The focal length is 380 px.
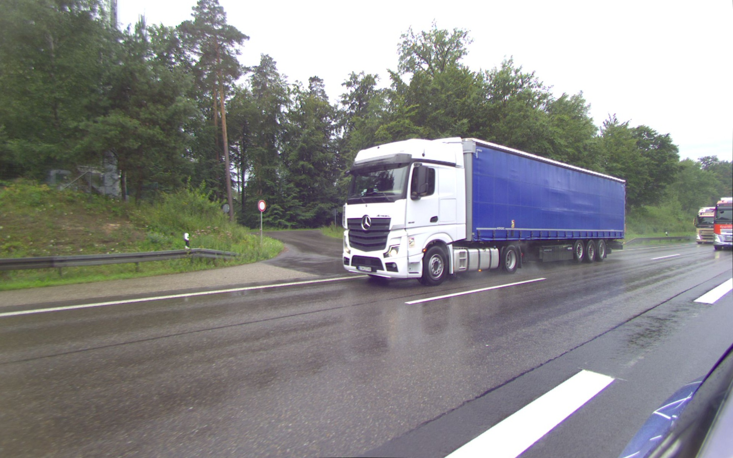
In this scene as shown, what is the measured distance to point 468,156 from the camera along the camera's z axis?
1089cm

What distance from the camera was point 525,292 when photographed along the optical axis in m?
8.58

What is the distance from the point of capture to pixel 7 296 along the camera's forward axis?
27.8 ft

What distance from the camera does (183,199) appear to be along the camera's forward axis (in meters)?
20.4

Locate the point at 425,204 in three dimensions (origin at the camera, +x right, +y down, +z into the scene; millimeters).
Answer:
(1617, -507, 9595)

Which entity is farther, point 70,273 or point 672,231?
point 672,231

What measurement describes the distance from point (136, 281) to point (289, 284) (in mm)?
4618

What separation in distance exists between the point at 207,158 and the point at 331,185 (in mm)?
20727

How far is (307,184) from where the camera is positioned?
57664mm

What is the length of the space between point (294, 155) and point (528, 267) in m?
47.5

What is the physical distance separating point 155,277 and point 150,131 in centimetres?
574

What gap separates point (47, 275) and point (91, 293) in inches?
143

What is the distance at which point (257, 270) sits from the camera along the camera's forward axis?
517 inches

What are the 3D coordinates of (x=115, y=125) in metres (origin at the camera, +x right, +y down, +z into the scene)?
(-9.12, -3.52, 14.03)

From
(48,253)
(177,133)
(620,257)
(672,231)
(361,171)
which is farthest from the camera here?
(672,231)

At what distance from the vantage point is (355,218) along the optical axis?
35.4 feet

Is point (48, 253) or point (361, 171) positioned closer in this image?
point (361, 171)

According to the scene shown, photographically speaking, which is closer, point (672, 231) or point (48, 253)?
point (48, 253)

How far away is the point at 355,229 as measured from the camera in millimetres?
10819

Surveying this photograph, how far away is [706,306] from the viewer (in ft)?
23.8

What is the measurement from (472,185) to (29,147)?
16.1 metres

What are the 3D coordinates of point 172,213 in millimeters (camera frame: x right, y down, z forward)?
(-8544, -501, 17108)

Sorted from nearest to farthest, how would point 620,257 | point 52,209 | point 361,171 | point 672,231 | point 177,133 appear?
point 361,171, point 52,209, point 177,133, point 620,257, point 672,231
